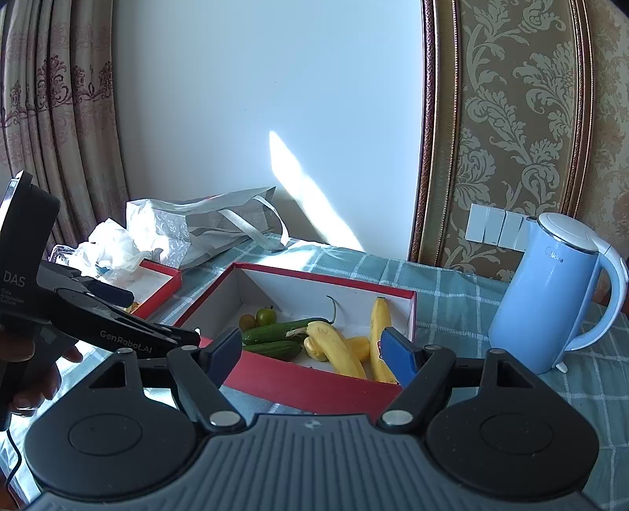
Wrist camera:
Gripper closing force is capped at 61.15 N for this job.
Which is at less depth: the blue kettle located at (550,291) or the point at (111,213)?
The blue kettle located at (550,291)

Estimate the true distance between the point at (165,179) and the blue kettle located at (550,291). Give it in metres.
1.258 m

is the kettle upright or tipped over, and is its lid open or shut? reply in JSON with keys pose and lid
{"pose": "upright", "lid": "shut"}

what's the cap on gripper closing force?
61.15 N

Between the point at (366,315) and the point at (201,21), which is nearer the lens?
The point at (366,315)

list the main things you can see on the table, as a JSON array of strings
["blue kettle", "red and white box with fruit and vegetables", "silver bag", "smaller red and white box", "white crumpled plastic", "checked tablecloth"]

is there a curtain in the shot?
yes, on the left

